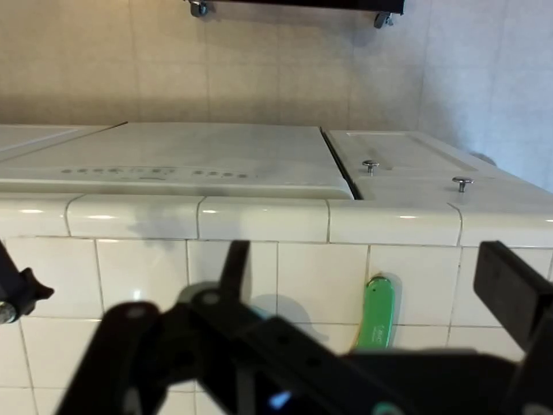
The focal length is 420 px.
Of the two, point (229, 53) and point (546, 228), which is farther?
point (229, 53)

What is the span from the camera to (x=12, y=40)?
128.9 centimetres

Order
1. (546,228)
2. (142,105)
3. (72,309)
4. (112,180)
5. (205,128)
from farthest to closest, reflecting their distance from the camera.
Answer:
(142,105)
(205,128)
(112,180)
(72,309)
(546,228)

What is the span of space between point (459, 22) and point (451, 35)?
39 mm

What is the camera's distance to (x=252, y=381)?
97mm

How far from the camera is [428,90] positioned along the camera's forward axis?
4.313ft

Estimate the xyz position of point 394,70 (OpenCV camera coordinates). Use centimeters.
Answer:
(36.3, -42.4, 129.6)

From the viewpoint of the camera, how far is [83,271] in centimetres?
53.5

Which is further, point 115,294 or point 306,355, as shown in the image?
point 115,294

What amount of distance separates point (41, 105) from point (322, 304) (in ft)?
4.04

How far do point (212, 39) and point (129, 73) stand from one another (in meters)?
0.28

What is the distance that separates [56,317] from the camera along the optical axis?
1.825ft

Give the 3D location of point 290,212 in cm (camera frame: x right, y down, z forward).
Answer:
(1.7, 0.7, 50.6)

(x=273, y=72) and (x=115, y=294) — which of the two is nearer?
(x=115, y=294)

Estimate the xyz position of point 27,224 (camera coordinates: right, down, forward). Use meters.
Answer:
(-0.302, 0.021, 0.520)

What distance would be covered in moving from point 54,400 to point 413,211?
0.55 m

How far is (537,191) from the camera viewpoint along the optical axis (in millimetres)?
614

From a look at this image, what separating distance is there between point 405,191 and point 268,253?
241 mm

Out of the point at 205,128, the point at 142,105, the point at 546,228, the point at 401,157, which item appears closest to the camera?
the point at 546,228

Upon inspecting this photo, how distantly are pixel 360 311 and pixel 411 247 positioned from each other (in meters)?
0.10

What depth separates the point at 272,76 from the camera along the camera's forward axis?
4.323ft

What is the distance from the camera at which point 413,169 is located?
0.77 meters

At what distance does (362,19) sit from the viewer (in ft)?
4.07
